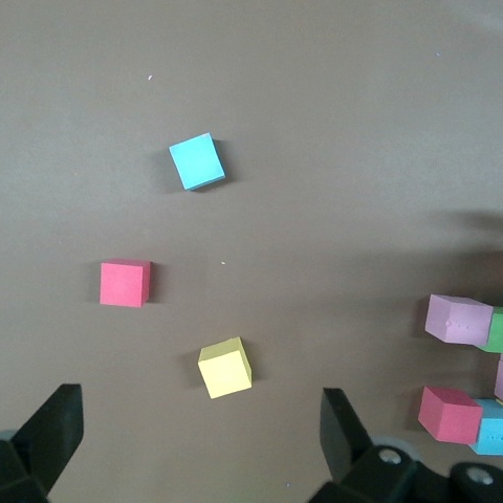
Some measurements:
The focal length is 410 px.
If a loop walks image rows from top to bottom, which of the pink block at 125,278 or the light blue block at 195,156 does it hit first?
Answer: the light blue block
Is a leftward move in the image the correct choice for getting from the yellow block at 225,369 to the pink block at 125,278?
Answer: yes
To crop this photo so the pink block at 125,278 is cut out but the yellow block at 225,369 stays in, which side should be trimmed: left or right?
Answer: left
